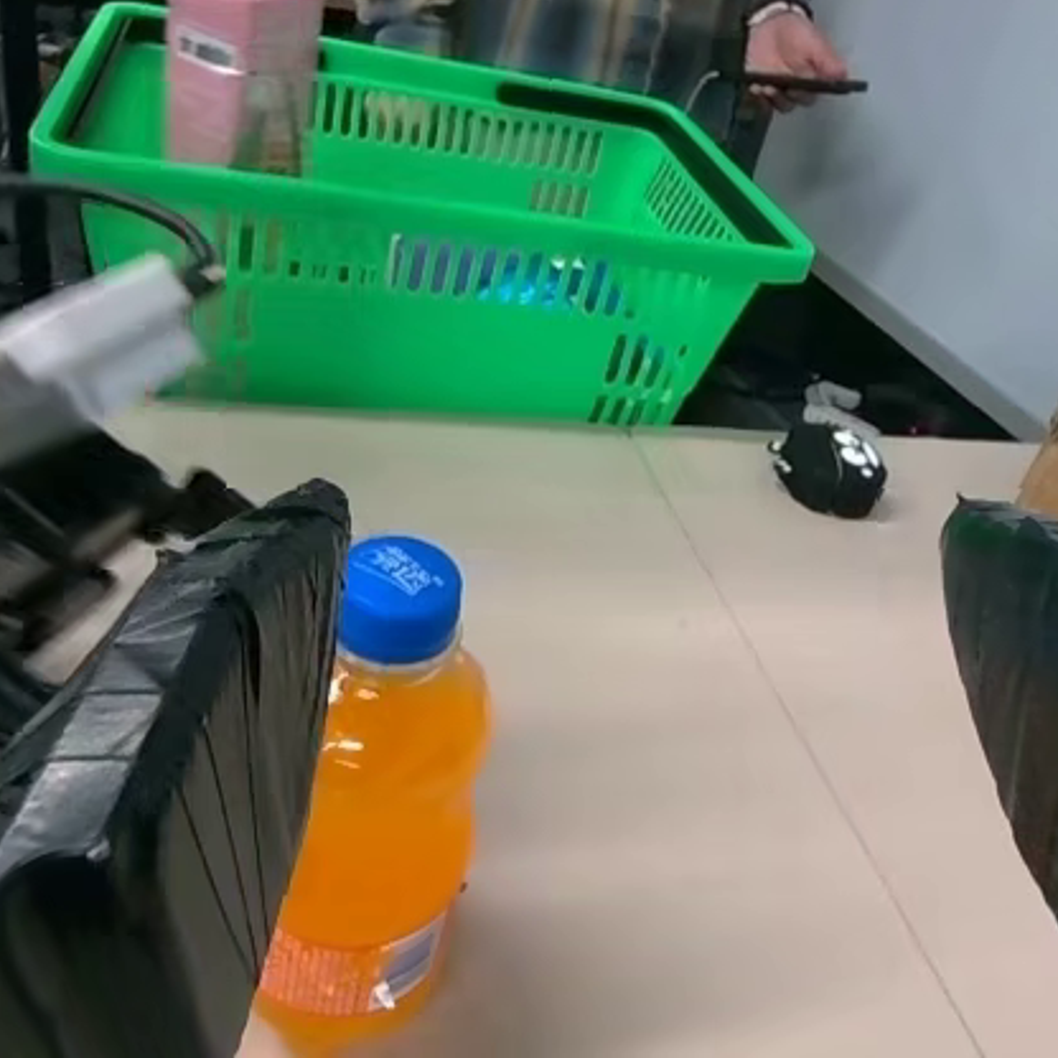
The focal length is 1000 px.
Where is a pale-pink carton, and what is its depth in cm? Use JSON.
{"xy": [240, 67], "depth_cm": 50.2}
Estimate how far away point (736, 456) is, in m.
0.59
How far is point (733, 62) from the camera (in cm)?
105.2
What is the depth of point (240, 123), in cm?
51.7
